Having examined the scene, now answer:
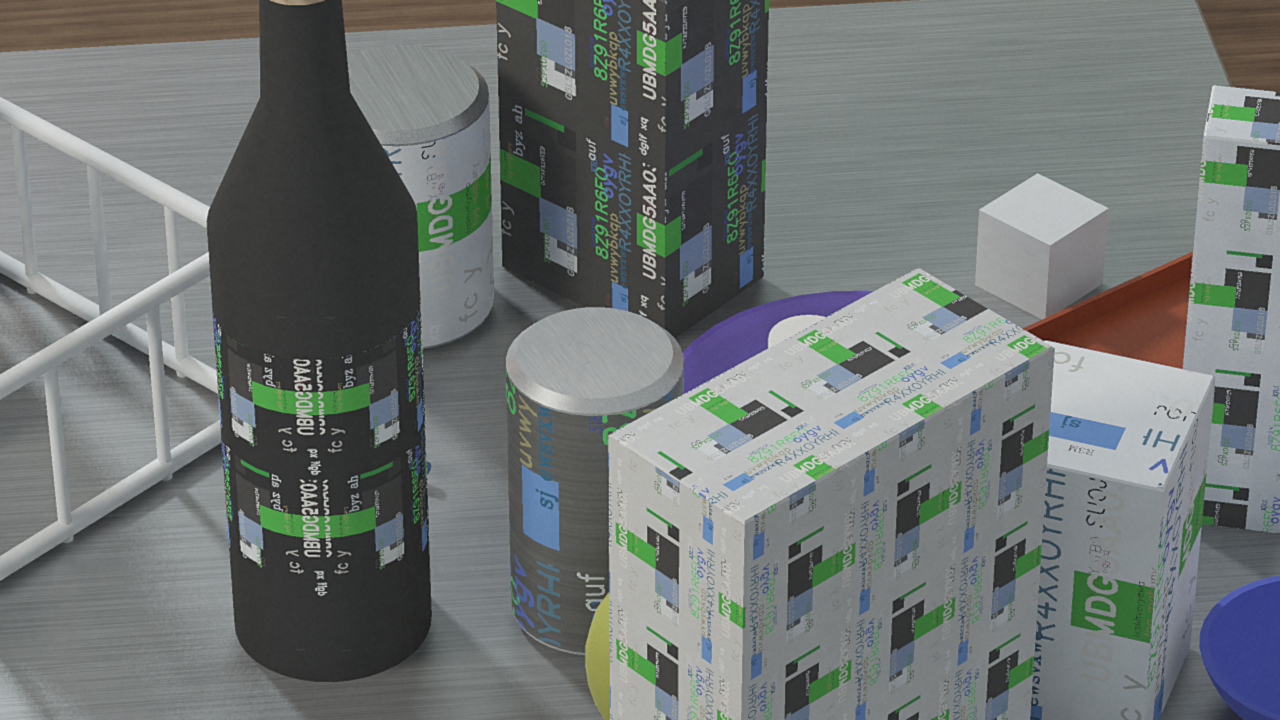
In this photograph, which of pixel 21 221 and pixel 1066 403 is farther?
pixel 21 221

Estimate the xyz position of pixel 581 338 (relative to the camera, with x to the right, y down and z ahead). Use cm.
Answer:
(-2.2, -0.8, 163.0)

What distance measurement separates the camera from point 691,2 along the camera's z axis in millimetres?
1752

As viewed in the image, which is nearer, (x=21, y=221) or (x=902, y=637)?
(x=902, y=637)

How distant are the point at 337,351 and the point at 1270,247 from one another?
359 mm

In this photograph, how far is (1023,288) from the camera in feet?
6.08

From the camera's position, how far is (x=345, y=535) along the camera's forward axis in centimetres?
161.9

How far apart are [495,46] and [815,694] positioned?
624 millimetres

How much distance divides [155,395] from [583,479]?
0.693ft

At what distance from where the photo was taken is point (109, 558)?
172.0 centimetres

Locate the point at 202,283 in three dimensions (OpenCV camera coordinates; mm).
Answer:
(-187, -33, 1874)

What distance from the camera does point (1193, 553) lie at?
5.367ft

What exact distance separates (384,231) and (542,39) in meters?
0.26

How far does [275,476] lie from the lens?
160.6 cm

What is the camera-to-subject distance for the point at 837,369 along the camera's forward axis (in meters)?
1.47

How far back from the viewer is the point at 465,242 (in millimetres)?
1809
